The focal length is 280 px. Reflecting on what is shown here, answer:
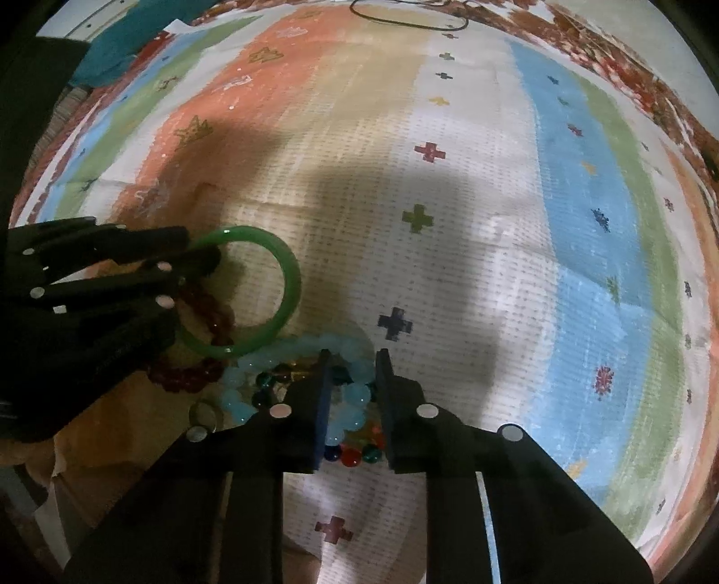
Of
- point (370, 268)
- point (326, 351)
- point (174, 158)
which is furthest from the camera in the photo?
point (174, 158)

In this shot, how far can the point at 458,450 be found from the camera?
62mm

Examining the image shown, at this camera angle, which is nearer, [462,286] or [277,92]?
[462,286]

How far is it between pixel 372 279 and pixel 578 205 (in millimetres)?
162

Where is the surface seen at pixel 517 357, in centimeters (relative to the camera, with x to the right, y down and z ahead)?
(7.9, 3.2, 11.9)

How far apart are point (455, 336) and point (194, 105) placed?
287mm

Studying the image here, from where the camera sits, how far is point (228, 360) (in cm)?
12.5

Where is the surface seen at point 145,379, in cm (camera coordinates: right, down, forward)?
(-12.4, 5.0, 12.0)

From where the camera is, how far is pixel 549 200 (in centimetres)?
14.5

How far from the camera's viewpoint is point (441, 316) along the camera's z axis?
129mm

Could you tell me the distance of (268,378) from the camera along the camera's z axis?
0.402ft

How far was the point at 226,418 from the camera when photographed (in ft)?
0.389

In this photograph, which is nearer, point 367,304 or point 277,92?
point 367,304

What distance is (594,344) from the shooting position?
118 millimetres

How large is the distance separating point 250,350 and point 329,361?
4.6 cm

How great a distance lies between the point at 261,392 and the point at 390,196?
0.122 meters

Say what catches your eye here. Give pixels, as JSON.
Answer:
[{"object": "pale blue bead bracelet", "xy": [354, 395]}, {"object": "small ring", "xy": [205, 413]}]

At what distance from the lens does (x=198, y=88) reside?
190mm
